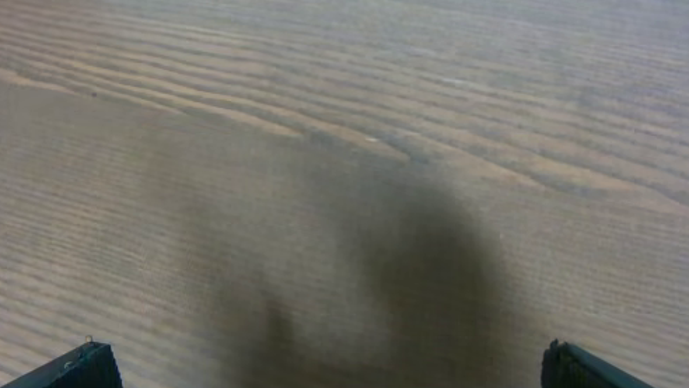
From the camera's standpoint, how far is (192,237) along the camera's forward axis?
0.758ft

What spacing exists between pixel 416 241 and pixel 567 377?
14.6 centimetres

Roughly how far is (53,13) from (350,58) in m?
0.228

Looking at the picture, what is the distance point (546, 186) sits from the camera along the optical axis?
252 mm

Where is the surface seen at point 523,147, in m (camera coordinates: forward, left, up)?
(0.267, -0.102, 0.026)

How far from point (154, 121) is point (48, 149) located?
64 millimetres

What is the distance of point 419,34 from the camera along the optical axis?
0.321m

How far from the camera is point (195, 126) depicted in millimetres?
272

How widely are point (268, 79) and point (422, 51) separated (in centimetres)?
10.5

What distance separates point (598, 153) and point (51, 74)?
347mm

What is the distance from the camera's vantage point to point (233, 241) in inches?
9.05

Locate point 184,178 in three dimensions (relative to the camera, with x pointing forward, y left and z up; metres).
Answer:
(0.251, 0.090, 0.009)

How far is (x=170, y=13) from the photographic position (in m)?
0.332

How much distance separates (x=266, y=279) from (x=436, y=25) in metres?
0.218

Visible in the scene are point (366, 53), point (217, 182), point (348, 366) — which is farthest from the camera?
point (366, 53)

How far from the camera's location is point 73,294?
0.696ft

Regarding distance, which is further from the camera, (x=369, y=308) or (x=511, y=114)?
(x=511, y=114)

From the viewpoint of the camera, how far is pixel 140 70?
0.299 metres

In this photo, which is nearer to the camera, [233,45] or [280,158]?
[280,158]

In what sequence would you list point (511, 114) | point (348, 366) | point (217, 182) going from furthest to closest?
point (511, 114) > point (217, 182) > point (348, 366)

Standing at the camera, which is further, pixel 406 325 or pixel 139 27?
pixel 139 27

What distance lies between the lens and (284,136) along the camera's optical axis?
26.9 centimetres

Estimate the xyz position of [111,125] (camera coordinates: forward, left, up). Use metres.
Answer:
(0.272, 0.143, 0.042)
